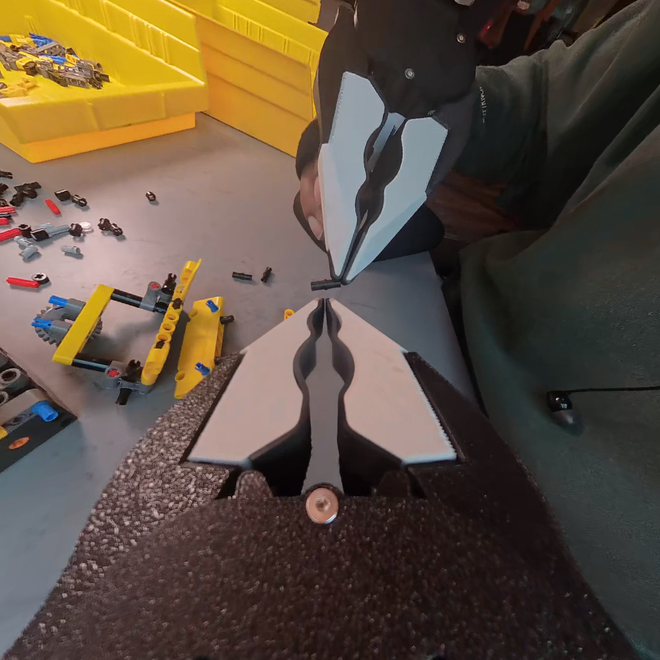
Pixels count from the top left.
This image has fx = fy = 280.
Q1. The point at (655,219) — depth?
(1) 97 mm
(2) 153 mm
A1. 2

Q2. The point at (59,62) — depth?
(1) 168 mm
(2) 352 mm
A2. 2

Q3. The point at (134,463) — depth?
(1) 115 mm
(2) 63 mm
A3. 2

Q4. The point at (398,606) — depth?
(1) 150 mm
(2) 41 mm
(3) 78 mm
(4) 288 mm
A4. 2

Q5. The point at (284,535) — depth?
(1) 48 mm
(2) 83 mm
(3) 145 mm
A5. 1

Q6. The point at (287,303) — depth?
(1) 235 mm
(2) 862 mm
(3) 451 mm
A6. 1

Q7. How much distance separates the camera from the point at (597,9)?
(1) 1382 mm
(2) 5424 mm
(3) 2738 mm
A7. 3

Q8. Can you estimate how far the point at (134,463) is from the point at (284,535)?
(1) 27 mm
(2) 40 mm
(3) 19 mm
(4) 13 mm
A8. 2

